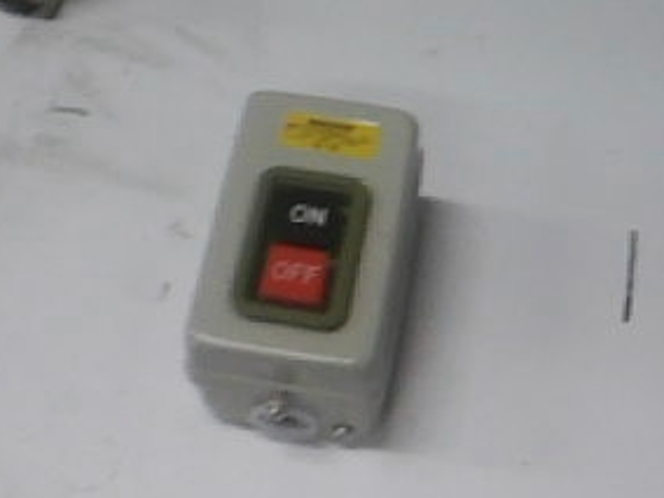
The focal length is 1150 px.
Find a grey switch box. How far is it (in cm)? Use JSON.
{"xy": [302, 295], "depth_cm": 32.3}
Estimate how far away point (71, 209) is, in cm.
39.8
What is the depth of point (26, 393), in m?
0.365
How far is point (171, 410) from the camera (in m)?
0.364
